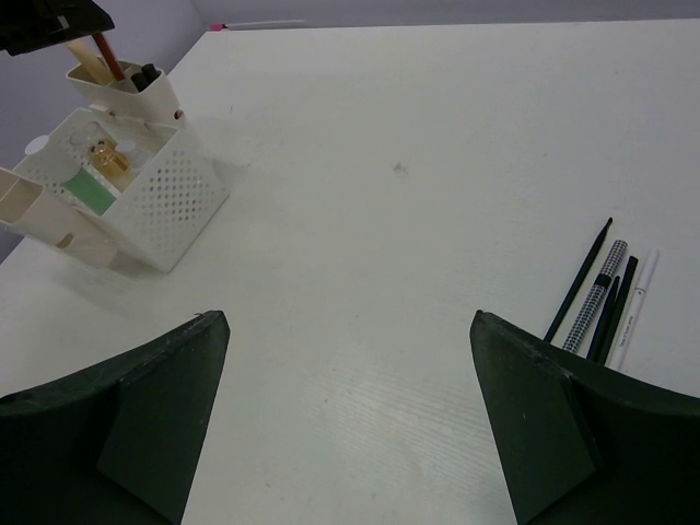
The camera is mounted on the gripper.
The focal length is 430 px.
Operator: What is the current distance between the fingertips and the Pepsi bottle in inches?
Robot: Not visible.
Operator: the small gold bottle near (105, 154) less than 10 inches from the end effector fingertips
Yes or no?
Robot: No.
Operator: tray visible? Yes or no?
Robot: Yes.
